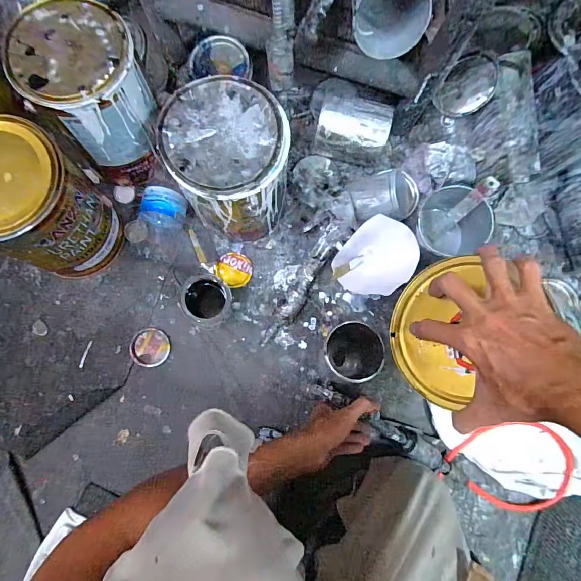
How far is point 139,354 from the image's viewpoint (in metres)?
0.605

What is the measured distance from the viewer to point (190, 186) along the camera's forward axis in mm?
450

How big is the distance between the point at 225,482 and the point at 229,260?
1.486 ft

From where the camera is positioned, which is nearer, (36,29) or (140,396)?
(36,29)

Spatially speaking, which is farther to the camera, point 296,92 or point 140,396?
point 296,92

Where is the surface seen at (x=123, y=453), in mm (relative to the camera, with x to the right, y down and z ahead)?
(-280, 273, 595)

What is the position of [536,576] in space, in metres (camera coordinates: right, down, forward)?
(0.407, 0.476, 0.603)

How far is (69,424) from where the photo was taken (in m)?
0.598

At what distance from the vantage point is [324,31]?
538 millimetres

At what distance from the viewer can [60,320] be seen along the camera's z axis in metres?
0.612

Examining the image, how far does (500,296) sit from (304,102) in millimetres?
526

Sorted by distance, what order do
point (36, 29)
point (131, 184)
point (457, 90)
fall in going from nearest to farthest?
point (36, 29) < point (457, 90) < point (131, 184)

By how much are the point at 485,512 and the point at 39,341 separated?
0.810 metres

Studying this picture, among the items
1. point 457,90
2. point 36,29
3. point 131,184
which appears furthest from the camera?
point 131,184

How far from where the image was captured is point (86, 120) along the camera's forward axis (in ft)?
1.580

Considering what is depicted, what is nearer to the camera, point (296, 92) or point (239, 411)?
point (239, 411)

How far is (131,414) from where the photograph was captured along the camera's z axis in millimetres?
603

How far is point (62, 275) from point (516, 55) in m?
0.787

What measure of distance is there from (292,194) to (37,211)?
39.2 centimetres

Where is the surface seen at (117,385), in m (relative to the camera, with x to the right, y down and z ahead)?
(-0.291, 0.160, 0.601)

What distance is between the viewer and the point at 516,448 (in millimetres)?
593

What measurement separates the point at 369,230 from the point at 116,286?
0.432 m

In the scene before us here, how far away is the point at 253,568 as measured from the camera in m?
0.188
